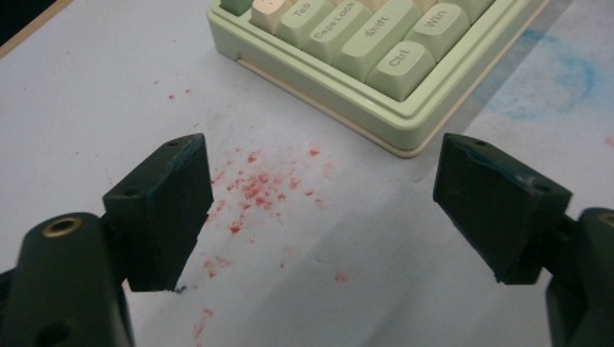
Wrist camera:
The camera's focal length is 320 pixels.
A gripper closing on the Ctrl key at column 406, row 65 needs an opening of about two centimetres.
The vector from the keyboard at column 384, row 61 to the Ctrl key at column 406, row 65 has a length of one centimetre.
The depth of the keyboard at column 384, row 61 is twelve centimetres.
